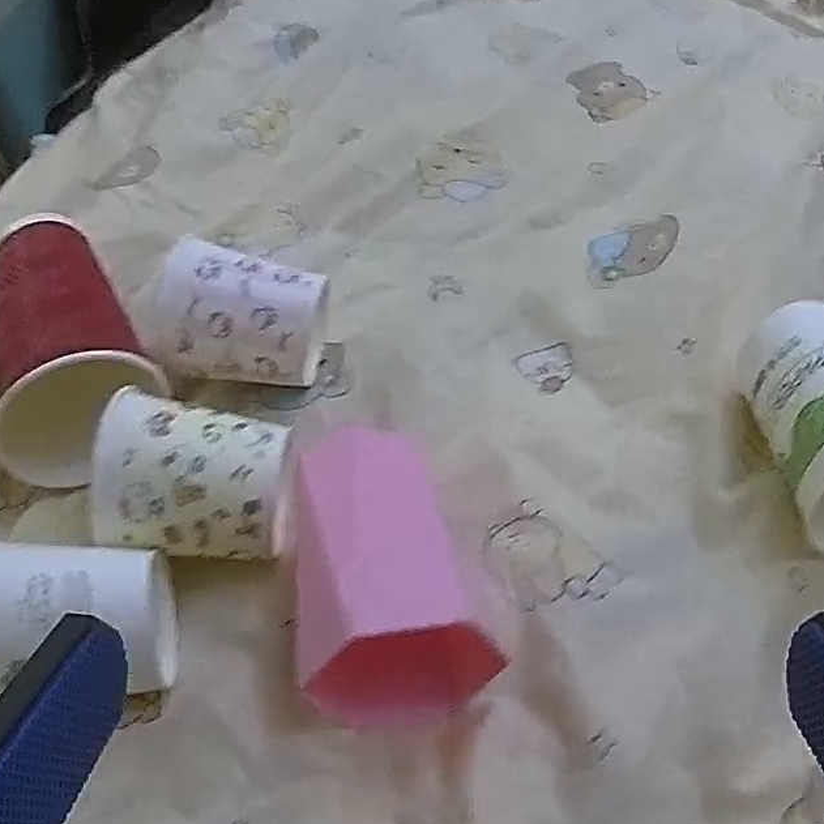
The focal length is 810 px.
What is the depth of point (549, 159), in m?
0.47
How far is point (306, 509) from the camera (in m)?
0.28
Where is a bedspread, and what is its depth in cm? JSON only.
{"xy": [593, 92], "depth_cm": 51.4}
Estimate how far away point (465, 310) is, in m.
0.40
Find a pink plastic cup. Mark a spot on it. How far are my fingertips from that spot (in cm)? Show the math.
Where the fingertips would meet: pixel (463, 614), depth ~ 12.9 cm
Pink plastic cup: pixel (391, 645), depth ~ 23.2 cm
Ahead = object depth - fingertip depth = 23.2 - 12.9 = 10.3 cm
Right of the fingertips ~ -2.1 cm
Down from the fingertips ~ 3.9 cm
Total distance = sqrt(ahead**2 + right**2 + down**2) = sqrt(10.3**2 + (-2.1)**2 + 3.9**2) = 11.2 cm
